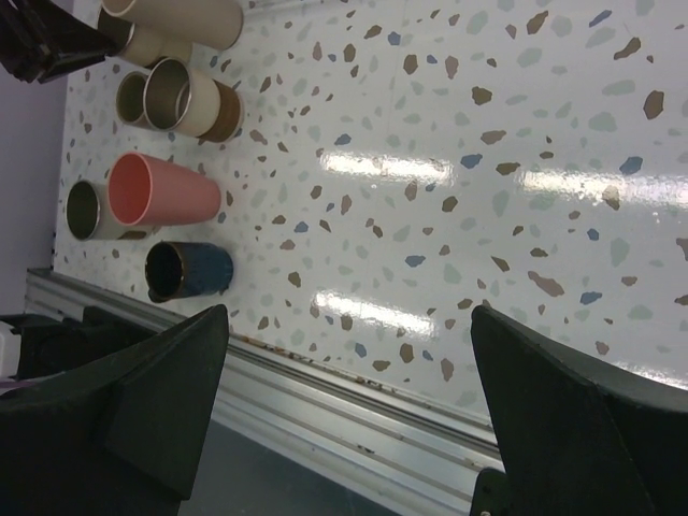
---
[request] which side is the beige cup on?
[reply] left
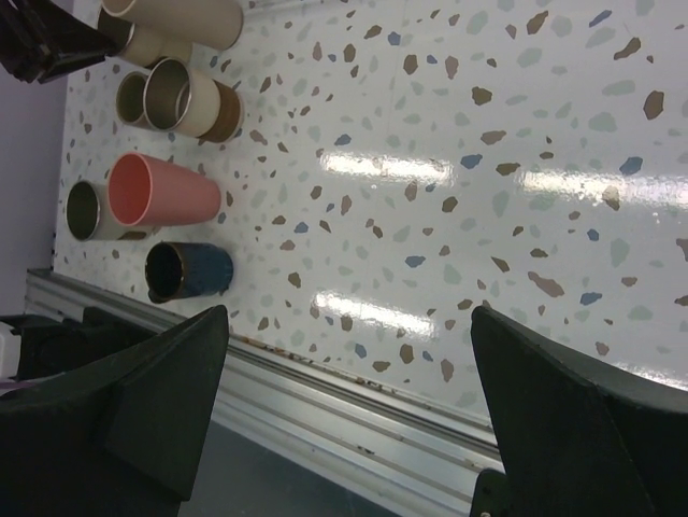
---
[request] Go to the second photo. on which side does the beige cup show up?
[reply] left
